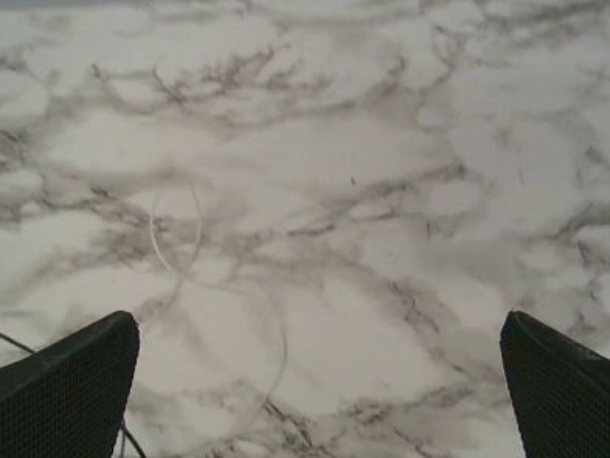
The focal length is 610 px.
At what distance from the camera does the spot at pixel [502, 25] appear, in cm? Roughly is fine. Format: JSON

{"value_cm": 46}

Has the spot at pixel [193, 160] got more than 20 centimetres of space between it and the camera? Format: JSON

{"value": true}

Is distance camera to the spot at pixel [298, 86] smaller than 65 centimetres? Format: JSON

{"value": true}

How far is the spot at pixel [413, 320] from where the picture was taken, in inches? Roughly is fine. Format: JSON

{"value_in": 14}

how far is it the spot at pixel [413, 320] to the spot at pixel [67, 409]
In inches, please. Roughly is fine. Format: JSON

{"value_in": 11}

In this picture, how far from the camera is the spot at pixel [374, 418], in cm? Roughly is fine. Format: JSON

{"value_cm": 34}

